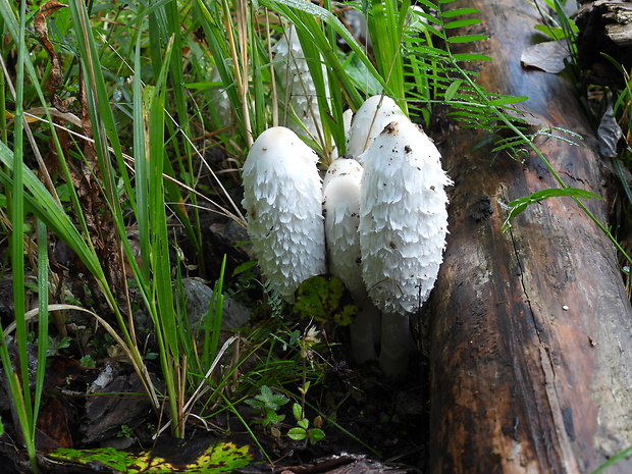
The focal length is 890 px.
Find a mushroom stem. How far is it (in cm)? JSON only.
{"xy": [395, 345], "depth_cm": 54.9}
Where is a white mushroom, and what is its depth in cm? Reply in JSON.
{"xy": [402, 228], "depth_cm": 48.2}
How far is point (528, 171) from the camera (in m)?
0.561
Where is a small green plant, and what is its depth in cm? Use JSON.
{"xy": [268, 406], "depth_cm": 47.2}
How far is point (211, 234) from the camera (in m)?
0.635
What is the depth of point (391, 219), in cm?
47.9
